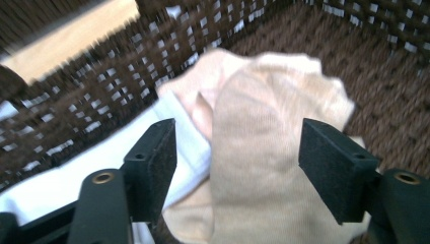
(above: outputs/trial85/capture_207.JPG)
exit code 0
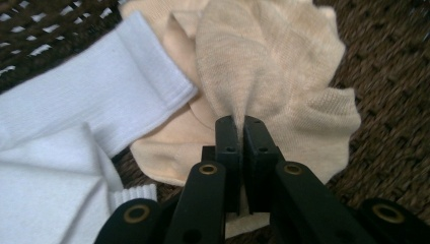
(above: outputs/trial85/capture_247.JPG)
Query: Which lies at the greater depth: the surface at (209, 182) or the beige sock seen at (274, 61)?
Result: The beige sock seen at (274, 61)
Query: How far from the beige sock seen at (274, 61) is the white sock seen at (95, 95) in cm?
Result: 10.3 cm
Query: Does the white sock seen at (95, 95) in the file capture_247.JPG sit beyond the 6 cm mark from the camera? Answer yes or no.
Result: Yes
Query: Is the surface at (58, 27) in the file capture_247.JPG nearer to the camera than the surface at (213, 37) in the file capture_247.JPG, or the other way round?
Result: The surface at (213, 37) in the file capture_247.JPG
